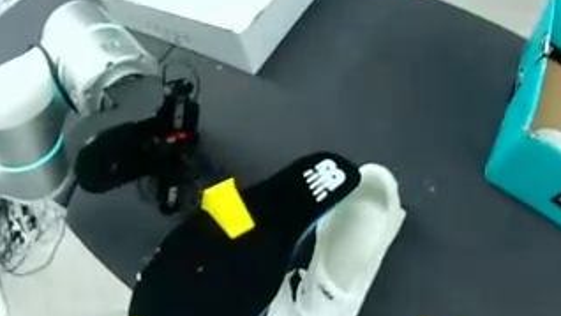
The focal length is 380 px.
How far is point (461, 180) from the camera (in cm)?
48.9
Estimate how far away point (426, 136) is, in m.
0.52
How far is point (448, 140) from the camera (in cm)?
50.9
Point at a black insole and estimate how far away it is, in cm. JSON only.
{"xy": [205, 286], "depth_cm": 23.7}
